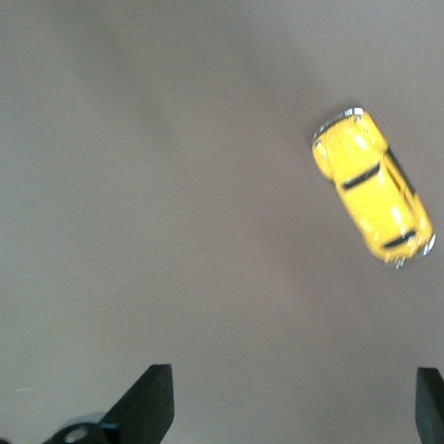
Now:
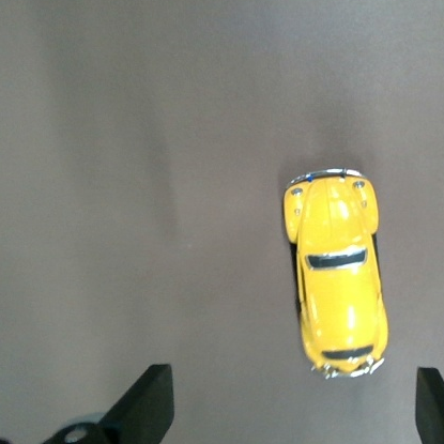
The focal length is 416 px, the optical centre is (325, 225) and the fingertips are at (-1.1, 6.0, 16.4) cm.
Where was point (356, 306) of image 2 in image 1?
[397, 205]
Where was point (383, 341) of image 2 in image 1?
[426, 223]
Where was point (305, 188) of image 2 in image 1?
[323, 138]
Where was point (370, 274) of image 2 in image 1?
[391, 179]
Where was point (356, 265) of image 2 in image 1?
[378, 176]
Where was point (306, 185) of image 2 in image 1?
[323, 135]
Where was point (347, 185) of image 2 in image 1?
[350, 123]
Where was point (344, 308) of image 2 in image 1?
[388, 210]
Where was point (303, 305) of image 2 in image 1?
[356, 222]
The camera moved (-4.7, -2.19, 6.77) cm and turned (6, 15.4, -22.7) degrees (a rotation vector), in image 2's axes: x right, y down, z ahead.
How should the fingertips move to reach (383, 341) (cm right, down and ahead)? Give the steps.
Match in image 1: (426, 223)
Lens distortion: small
Corrected for the turn = (426, 223) rotated by (-6, -15.4, 22.7) degrees = (300, 282)
Disparity in x = 300 - 383 = -83 px
Pixels from centre = 300 - 325 = -25 px
Depth = (focal length * move right - pixels from centre * move ahead) / disparity = (416 * (-4.7) - (-25) * 6.77) / (-83) = (-1955.2 - (-169.25)) / (-83) = -1785.95 / (-83) = 21.5 cm
Right of the camera = (x - centre x) * depth / focal length = (383 - 325) * 21.5 / 416 = 3.0 cm
Down from the camera = (y - centre y) * depth / focal length = (341 - 225) * 21.5 / 416 = 6.0 cm
From the fingertips = (right, down, depth) - fingertips = (3.0, 6.0, 21.5) - (-1.1, 6.0, 16.4) = (4.1, 0.0, 5.1) cm
Between the fingers? no
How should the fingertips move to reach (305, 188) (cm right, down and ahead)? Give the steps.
Match in image 1: (323, 138)
Lens distortion: small
Corrected for the turn = (323, 138) rotated by (-6, -15.4, 22.7) degrees = (238, 164)
Disparity in x = 238 - 305 = -67 px
Pixels from centre = 238 - 325 = -87 px
Depth = (focal length * move right - pixels from centre * move ahead) / disparity = (416 * (-4.7) - (-87) * 6.77) / (-67) = (-1955.2 - (-588.99)) / (-67) = -1366.21 / (-67) = 20.4 cm
Right of the camera = (x - centre x) * depth / focal length = (305 - 325) * 20.4 / 416 = -1.0 cm
Down from the camera = (y - centre y) * depth / focal length = (188 - 225) * 20.4 / 416 = -1.8 cm
From the fingertips = (right, down, depth) - fingertips = (-1.0, -1.8, 20.4) - (-1.1, 6.0, 16.4) = (0.1, -7.8, 4.0) cm
Between the fingers? no
